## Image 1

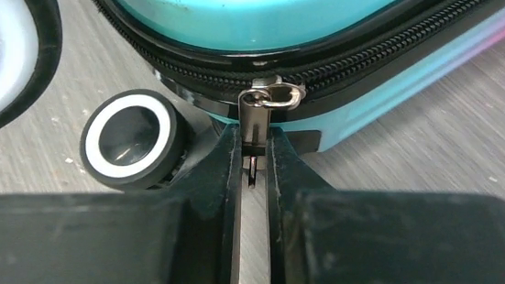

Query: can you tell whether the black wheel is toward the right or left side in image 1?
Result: left
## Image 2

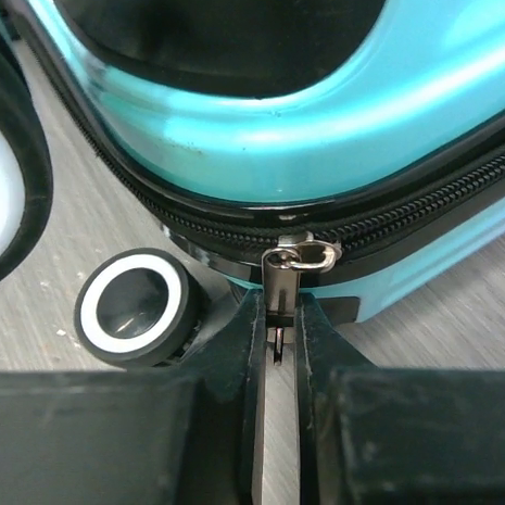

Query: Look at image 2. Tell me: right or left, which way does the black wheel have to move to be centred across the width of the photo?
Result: right
